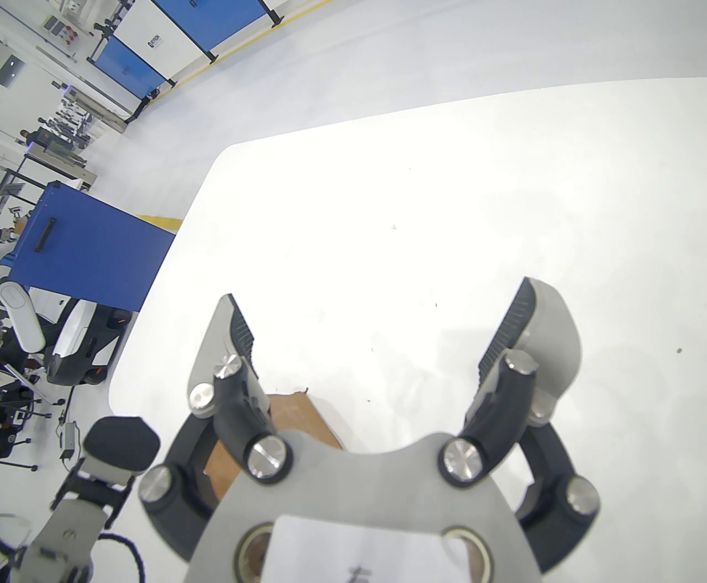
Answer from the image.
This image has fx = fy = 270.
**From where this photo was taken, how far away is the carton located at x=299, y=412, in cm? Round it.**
About 26 centimetres.

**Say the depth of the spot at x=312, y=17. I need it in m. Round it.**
2.44 metres.

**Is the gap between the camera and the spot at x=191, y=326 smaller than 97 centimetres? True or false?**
true

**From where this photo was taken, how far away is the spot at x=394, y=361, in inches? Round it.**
Estimated at 10 inches.

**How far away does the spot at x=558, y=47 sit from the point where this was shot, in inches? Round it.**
The spot at x=558, y=47 sits about 42 inches away.

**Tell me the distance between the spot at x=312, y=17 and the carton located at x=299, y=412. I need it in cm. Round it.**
The distance is about 346 centimetres.

